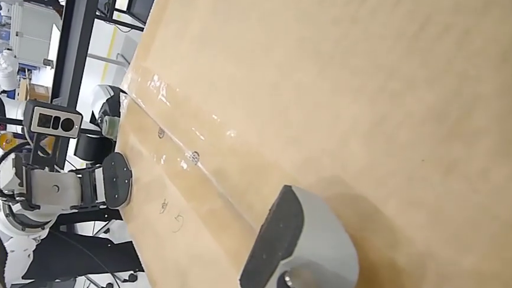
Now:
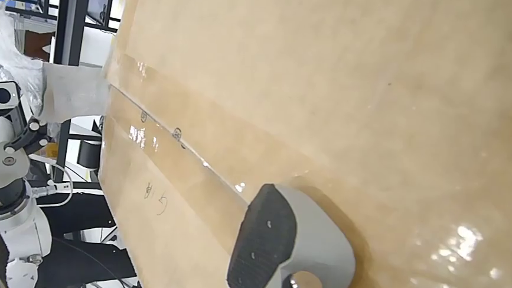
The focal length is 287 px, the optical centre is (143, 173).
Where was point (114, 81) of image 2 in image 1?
[131, 91]
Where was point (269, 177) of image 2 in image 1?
hidden
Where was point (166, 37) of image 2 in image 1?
[198, 57]
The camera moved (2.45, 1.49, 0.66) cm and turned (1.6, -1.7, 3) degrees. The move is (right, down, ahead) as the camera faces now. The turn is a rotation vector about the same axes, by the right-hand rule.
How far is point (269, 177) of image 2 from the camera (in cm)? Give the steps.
Match in image 1: hidden, so can't triangulate
Estimated depth ≈ 12.0 cm
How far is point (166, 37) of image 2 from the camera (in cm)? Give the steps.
Match in image 1: (198, 57)
Lens distortion: small
Without the rotation = (198, 57) rotated by (-1.6, 1.7, -3) degrees = (200, 63)
Shift in x = 200 - 166 = 34 px
Pixels from centre = 200 - 143 = 57 px
Depth = (focal length * move right - pixels from centre * move ahead) / shift = (287 * 2.45 - 57 * 0.66) / 34 = (703.15 - 37.62) / 34 = 665.53 / 34 = 19.6 cm
